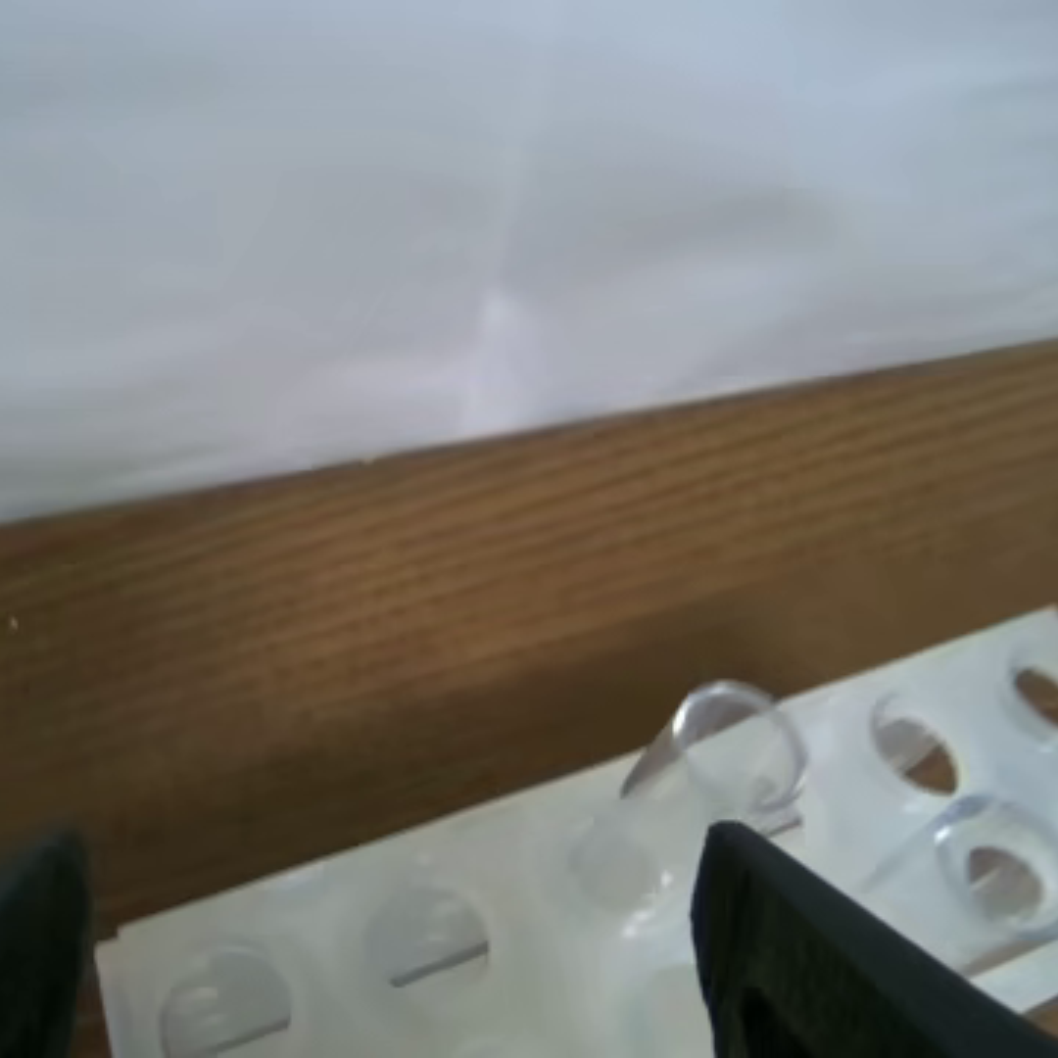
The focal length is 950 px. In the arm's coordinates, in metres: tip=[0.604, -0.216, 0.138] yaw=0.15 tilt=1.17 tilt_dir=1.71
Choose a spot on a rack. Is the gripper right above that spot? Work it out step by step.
Rack: pixel (321, 941)
Going straight down, the gripper lands at: (375, 996)
Gap right in the picture ≈ -0.008 m
Gap up in the picture ≈ 0.006 m
Picture right, in the arm's axes = (cos(yaw), sin(yaw)) = (cos(0.15), sin(0.15)) = (0.989, 0.149)
Picture up, in the arm's axes = (-sin(yaw), cos(yaw)) = (-0.149, 0.989)
Move = gap right * picture right + gap up * picture up = -0.008 * (0.989, 0.149) + 0.006 * (-0.149, 0.989) = (-0.009, 0.005) m
New position = tip + move = (0.604, -0.216) + (-0.009, 0.005) = (0.595, -0.211) m
Length of the move = sqrt((-0.009)^2 + 0.005^2) = 0.010 m
Lined up (within 0.02 m)? 0.010 < 0.02, so yes
